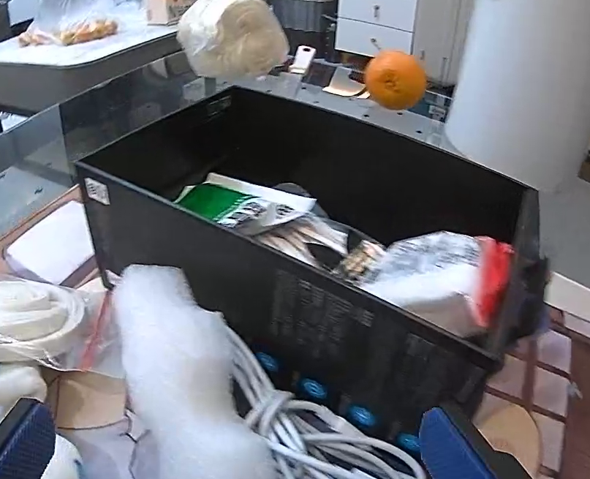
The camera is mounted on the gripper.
In camera coordinates, the spot at <477, 140> has a depth of 378 millimetres.
The depth of the spot at <34, 273> is 219 millimetres.
Measured point to point, the spot at <87, 462> and the spot at <490, 257> are 170 millimetres apart.
